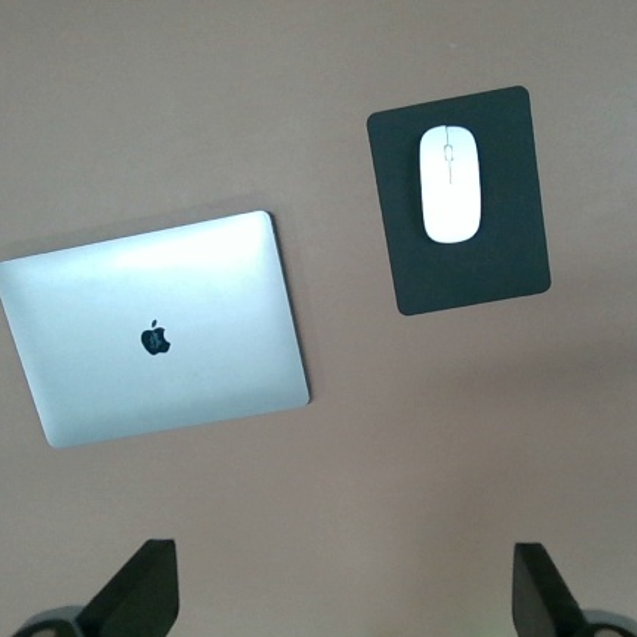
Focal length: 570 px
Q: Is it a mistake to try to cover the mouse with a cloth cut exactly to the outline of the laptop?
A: no
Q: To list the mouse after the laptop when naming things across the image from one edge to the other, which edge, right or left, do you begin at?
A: left
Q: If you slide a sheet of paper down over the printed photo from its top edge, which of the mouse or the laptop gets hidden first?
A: the mouse
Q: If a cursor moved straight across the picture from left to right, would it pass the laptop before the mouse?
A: yes
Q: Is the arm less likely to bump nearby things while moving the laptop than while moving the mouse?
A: no
